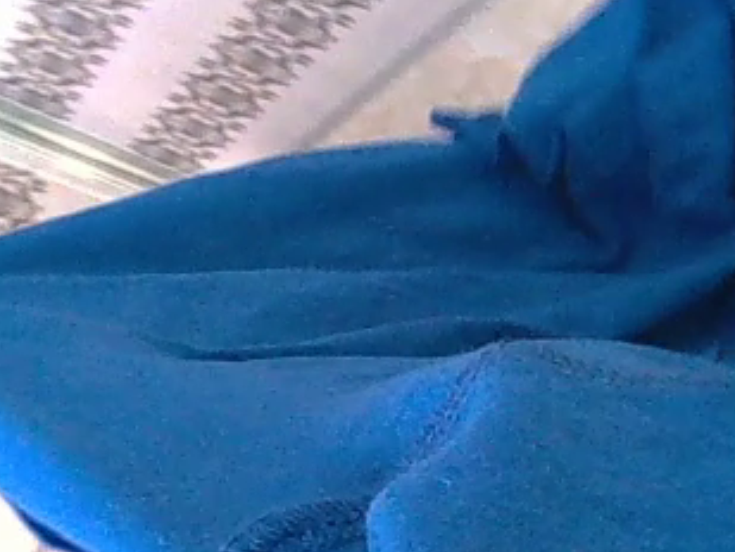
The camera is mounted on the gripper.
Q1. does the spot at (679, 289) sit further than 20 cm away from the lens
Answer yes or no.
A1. Yes.

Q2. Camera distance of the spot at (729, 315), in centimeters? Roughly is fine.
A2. 35 cm.

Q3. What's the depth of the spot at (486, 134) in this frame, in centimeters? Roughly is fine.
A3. 43 cm.

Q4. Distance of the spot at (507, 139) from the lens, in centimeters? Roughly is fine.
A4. 42 cm.

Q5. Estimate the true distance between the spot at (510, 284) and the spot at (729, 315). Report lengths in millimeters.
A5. 83 mm.

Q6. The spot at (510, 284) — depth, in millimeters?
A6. 360 mm.

